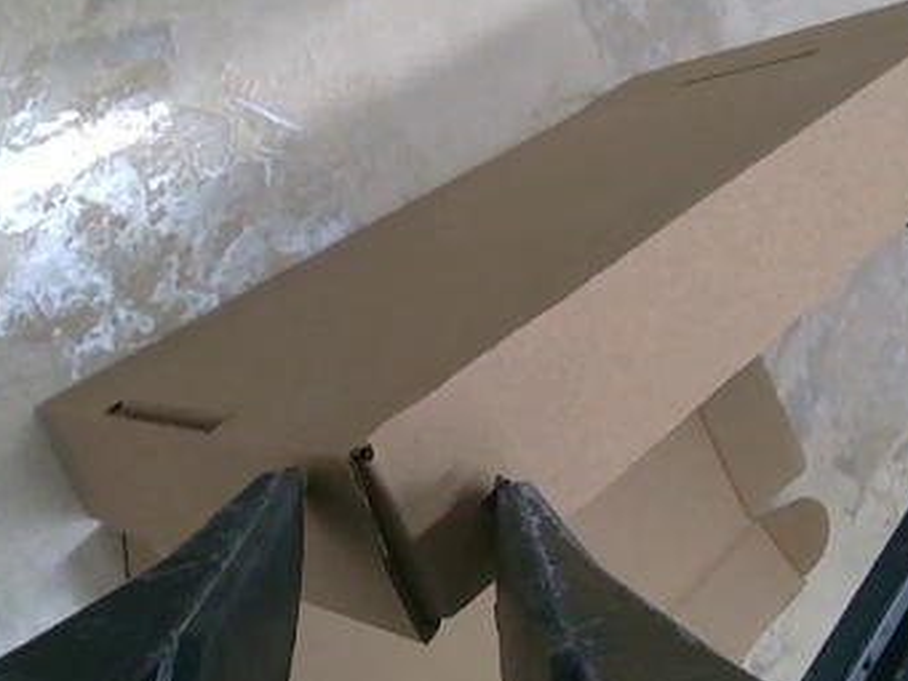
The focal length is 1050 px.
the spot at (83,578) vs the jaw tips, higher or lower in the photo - Lower.
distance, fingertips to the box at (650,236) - 6.5 cm.
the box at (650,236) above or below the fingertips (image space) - Above.
